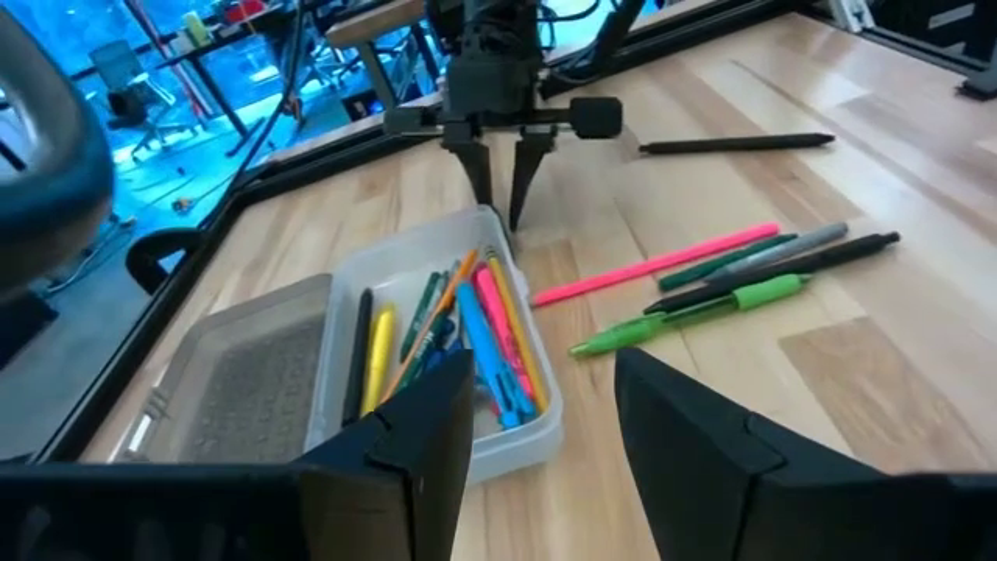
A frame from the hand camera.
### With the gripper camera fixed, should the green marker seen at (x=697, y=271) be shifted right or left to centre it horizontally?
Left

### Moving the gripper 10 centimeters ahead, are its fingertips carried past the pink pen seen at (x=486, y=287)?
No

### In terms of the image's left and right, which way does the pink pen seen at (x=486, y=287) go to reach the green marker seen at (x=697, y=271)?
Right

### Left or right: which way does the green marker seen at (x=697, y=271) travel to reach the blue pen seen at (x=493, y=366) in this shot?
Left

